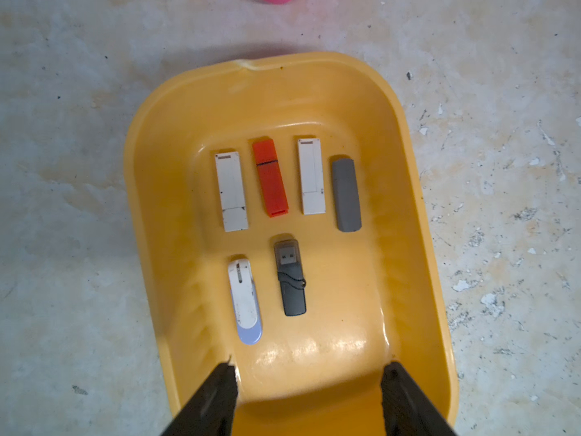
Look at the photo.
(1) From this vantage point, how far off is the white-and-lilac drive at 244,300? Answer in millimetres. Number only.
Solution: 209
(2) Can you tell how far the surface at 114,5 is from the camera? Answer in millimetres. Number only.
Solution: 225
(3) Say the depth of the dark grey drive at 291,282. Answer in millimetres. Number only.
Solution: 212
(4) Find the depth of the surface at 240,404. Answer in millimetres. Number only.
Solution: 214
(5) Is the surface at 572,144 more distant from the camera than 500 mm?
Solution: No
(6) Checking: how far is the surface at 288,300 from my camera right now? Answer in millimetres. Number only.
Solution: 212
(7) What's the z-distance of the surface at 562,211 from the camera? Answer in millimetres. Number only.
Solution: 229
